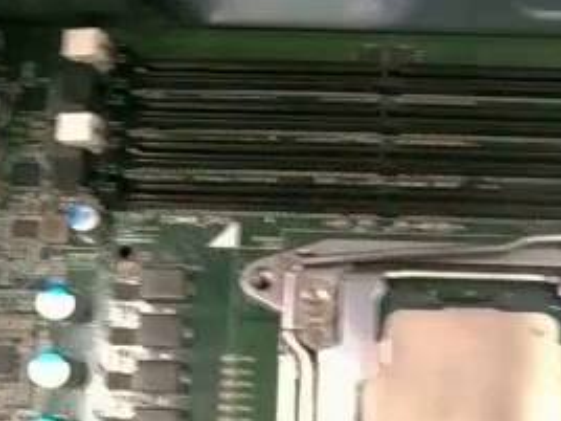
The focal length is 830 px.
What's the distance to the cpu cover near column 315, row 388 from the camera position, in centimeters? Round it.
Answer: approximately 18 centimetres
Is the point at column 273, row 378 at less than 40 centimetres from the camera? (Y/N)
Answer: Y
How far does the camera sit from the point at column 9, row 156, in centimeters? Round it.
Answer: approximately 20 centimetres
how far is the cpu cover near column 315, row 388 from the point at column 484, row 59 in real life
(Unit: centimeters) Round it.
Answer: approximately 9 centimetres
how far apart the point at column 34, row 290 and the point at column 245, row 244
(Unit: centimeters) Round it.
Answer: approximately 5 centimetres
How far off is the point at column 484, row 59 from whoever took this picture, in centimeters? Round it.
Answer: approximately 20 centimetres
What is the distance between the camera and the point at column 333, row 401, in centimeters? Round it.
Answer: approximately 18 centimetres
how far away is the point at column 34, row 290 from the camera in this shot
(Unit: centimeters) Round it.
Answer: approximately 19 centimetres
